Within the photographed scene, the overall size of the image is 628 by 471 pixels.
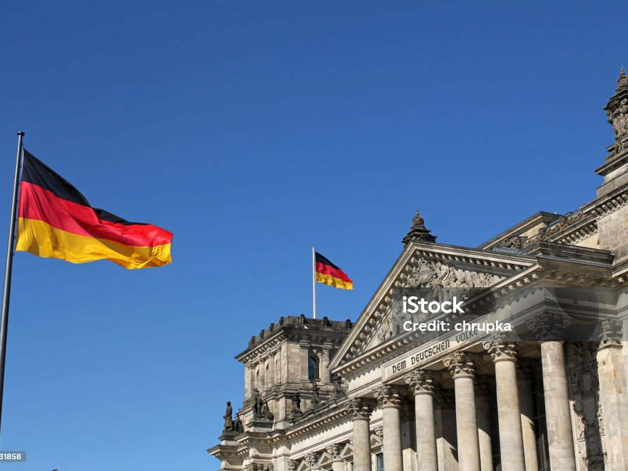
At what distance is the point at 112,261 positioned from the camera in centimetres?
2574

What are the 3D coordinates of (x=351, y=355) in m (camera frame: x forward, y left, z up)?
(49.70, -1.97, -6.22)

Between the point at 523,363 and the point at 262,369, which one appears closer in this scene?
the point at 523,363

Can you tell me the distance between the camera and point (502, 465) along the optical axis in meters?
37.3

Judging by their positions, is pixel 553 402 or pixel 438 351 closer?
pixel 553 402

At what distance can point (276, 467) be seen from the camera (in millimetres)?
67028

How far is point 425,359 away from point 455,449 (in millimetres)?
5299

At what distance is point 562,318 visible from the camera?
119 ft

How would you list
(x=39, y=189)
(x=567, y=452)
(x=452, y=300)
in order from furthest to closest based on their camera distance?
(x=452, y=300), (x=567, y=452), (x=39, y=189)

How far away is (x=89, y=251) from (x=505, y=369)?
19.1 m

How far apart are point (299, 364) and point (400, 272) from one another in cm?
2669

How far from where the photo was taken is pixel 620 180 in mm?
38382

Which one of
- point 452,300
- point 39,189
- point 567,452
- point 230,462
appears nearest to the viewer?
point 39,189

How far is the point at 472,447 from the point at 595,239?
33.3ft

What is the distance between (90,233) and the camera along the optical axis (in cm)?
2540

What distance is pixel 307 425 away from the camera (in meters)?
63.1

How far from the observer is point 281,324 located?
71.8 m

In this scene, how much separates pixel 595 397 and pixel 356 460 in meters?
15.9

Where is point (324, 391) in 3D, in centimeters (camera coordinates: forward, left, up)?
(7056, -76, -1147)

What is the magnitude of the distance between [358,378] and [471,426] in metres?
10.4

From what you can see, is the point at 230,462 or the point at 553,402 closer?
the point at 553,402

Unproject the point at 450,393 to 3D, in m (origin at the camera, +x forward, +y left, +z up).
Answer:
(46.03, -6.58, -7.63)

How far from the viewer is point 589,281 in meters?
36.7
